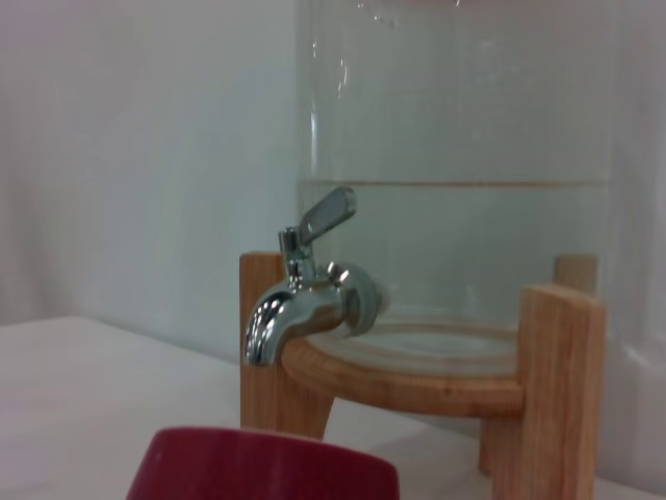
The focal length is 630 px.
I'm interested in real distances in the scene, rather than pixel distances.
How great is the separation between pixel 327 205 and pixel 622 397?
26.2 centimetres

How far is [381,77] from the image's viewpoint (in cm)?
26.7

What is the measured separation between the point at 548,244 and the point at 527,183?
1.17 inches

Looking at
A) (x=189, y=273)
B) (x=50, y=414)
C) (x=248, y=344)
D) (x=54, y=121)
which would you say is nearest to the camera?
(x=248, y=344)

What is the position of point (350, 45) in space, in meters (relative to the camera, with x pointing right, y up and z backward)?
(0.004, 0.089, -0.270)

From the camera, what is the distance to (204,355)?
0.68 meters

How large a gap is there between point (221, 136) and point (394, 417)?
0.31m

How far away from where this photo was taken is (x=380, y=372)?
27.2 centimetres

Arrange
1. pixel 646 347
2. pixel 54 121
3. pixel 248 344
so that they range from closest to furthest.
pixel 248 344 → pixel 646 347 → pixel 54 121

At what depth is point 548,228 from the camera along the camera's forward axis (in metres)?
0.28

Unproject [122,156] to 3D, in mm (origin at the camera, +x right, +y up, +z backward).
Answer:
(-253, 112, -736)

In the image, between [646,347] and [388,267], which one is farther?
[646,347]

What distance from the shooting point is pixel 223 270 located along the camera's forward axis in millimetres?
643

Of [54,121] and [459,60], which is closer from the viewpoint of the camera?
[459,60]

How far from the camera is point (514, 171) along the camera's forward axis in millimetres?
268

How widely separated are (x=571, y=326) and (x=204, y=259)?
48.8cm

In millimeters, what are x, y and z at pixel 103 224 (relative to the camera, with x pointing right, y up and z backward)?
(-293, 35, -783)

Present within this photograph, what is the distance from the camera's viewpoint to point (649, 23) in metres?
0.36

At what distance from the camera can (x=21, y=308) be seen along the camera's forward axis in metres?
0.96

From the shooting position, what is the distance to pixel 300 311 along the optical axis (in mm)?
256

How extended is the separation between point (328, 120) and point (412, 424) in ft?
0.98

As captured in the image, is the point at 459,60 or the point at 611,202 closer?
the point at 459,60

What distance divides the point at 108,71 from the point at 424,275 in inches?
23.34
